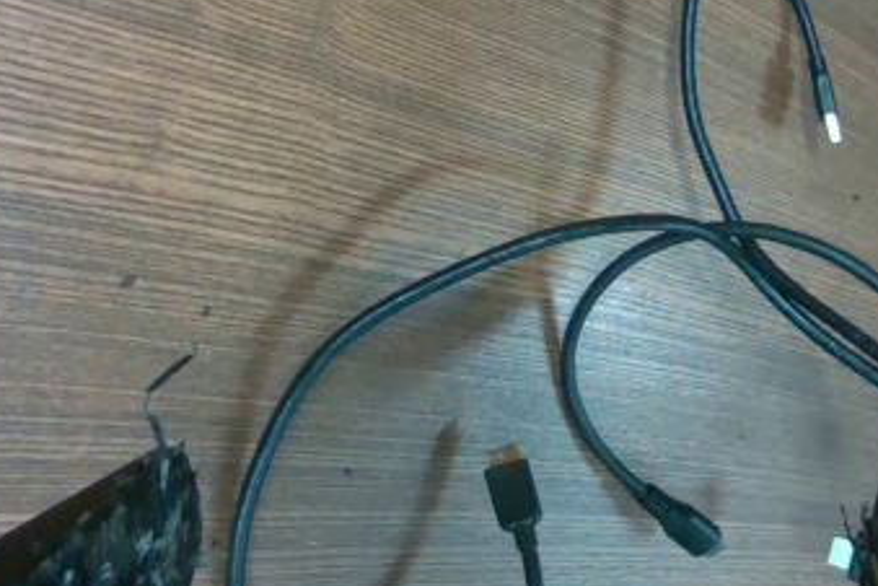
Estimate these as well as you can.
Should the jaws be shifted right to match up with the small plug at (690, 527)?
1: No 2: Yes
2
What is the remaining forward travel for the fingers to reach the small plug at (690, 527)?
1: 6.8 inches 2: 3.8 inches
1
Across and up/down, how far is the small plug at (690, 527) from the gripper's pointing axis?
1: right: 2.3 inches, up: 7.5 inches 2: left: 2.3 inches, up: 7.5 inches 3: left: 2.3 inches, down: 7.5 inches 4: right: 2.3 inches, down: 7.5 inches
4
